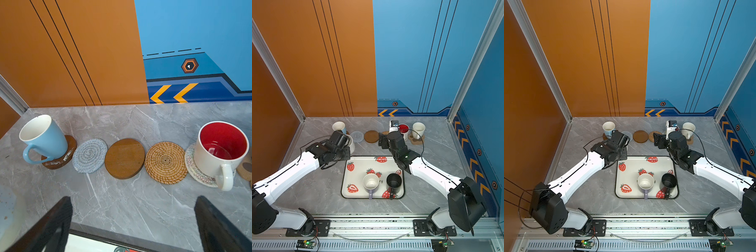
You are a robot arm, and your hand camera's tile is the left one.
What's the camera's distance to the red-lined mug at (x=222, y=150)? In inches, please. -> about 12.4 in
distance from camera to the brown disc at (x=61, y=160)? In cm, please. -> about 42.8 cm
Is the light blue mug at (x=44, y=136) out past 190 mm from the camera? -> yes
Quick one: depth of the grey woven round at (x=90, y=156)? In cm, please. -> about 41.9 cm
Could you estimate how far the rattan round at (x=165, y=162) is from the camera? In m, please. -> about 0.348 m
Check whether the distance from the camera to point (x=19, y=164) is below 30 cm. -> no
